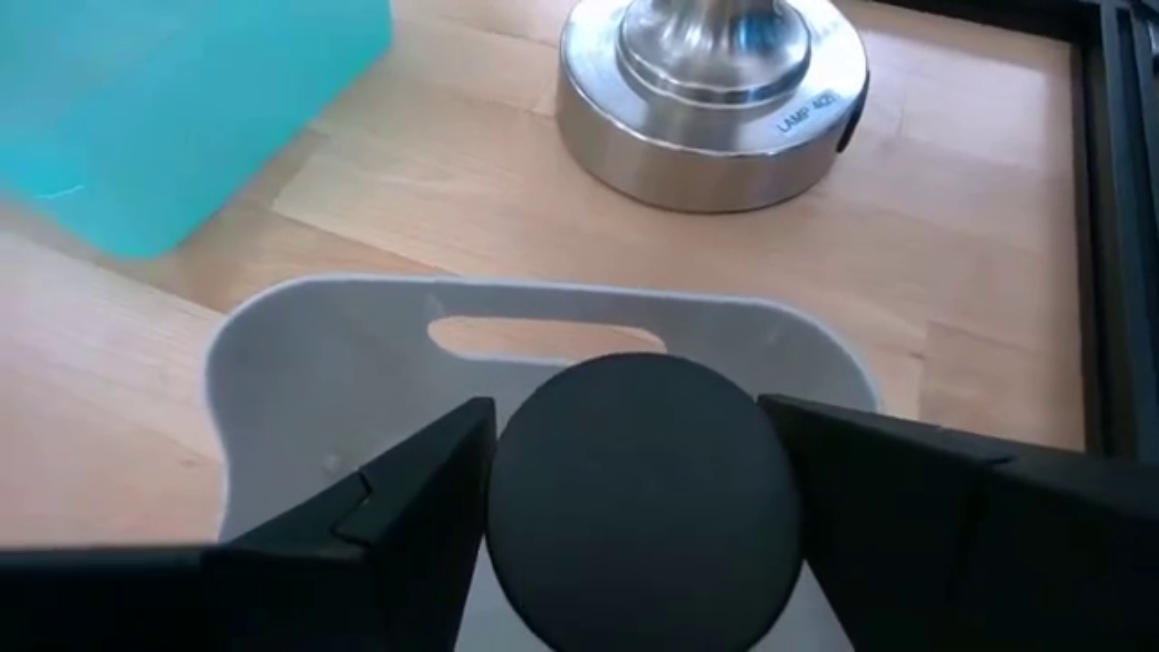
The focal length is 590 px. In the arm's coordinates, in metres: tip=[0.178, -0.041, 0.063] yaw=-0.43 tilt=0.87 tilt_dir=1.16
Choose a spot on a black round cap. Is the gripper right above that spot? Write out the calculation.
Black round cap: pixel (645, 506)
Where the gripper would land: (636, 425)
Gap right in the image: about -0.001 m
Gap up in the image: about -0.020 m
Image right, in the arm's axes = (cos(yaw), sin(yaw)) = (cos(-0.43), sin(-0.43)) = (0.909, -0.417)
Image up, in the arm's axes = (-sin(yaw), cos(yaw)) = (0.417, 0.909)
Move = gap right * image right + gap up * image up = -0.001 * (0.909, -0.417) + (-0.020) * (0.417, 0.909) = (-0.009, -0.018) m
Target = tip + move = (0.178, -0.041) + (-0.009, -0.018) = (0.169, -0.059) m
Length of the move = sqrt((-0.009)^2 + (-0.018)^2) = 0.02012 m
Lined up (within 0.02 m)? 0.02012 >= 0.02, so no
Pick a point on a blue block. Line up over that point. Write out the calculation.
Blue block: pixel (163, 89)
Where the gripper would land: (636, 425)
Gap right in the image: about -0.151 m
Gap up in the image: about 0.126 m
Image right, in the arm's axes = (cos(yaw), sin(yaw)) = (cos(-0.43), sin(-0.43)) = (0.909, -0.417)
Image up, in the arm's axes = (-sin(yaw), cos(yaw)) = (0.417, 0.909)
Move = gap right * image right + gap up * image up = -0.151 * (0.909, -0.417) + 0.126 * (0.417, 0.909) = (-0.085, 0.178) m
Target = tip + move = (0.178, -0.041) + (-0.085, 0.178) = (0.093, 0.137) m
Length of the move = sqrt((-0.085)^2 + 0.178^2) = 0.197 m
Lined up already (within 0.02 m)? 0.197 >= 0.02, so no
